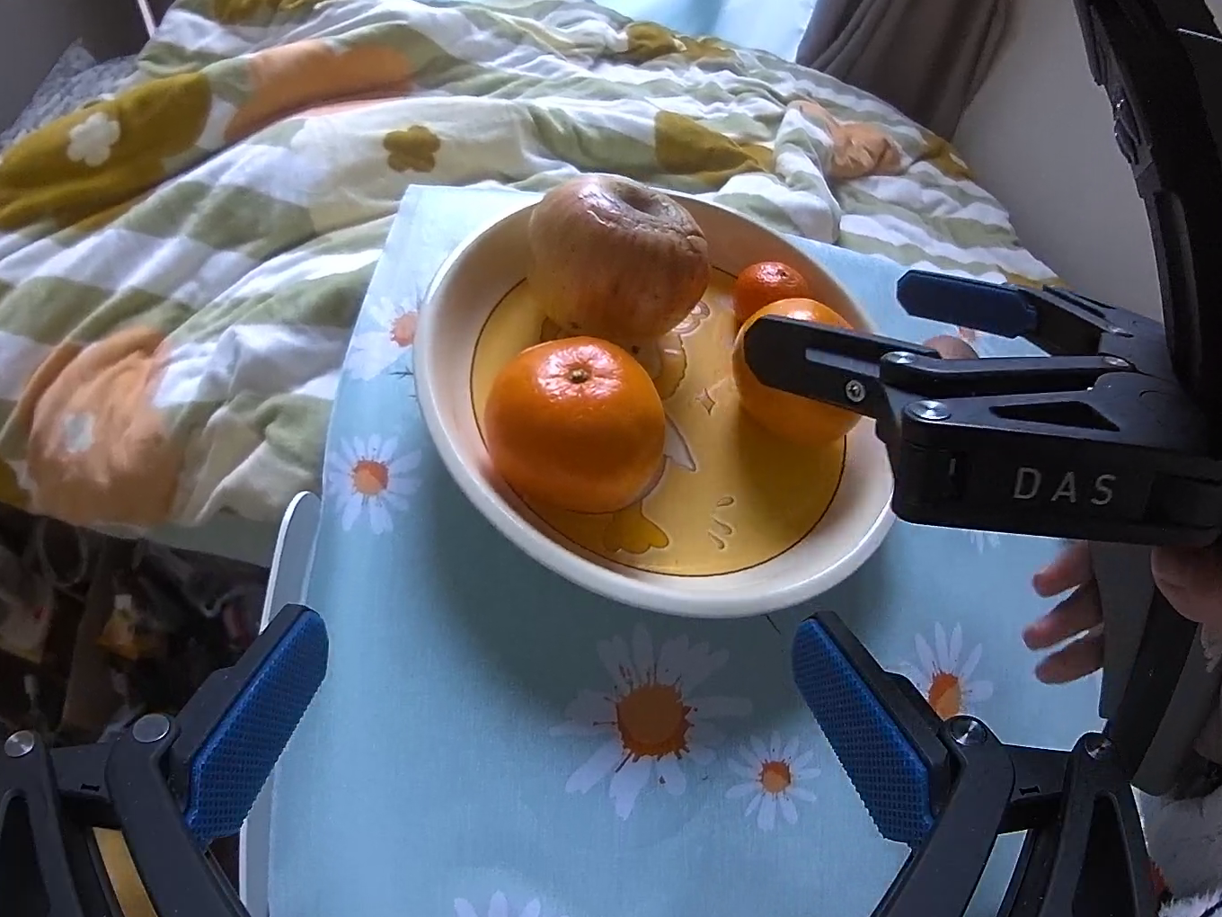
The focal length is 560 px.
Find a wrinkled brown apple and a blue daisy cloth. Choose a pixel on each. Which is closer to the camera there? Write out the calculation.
Wrinkled brown apple: pixel (618, 253), depth ≈ 17.5 cm
Blue daisy cloth: pixel (558, 817), depth ≈ 14.6 cm
Compare the depths: 14.6 < 17.5
Closer: blue daisy cloth
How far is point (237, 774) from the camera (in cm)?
6.6
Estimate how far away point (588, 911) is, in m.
0.13
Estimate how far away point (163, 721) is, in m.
0.06
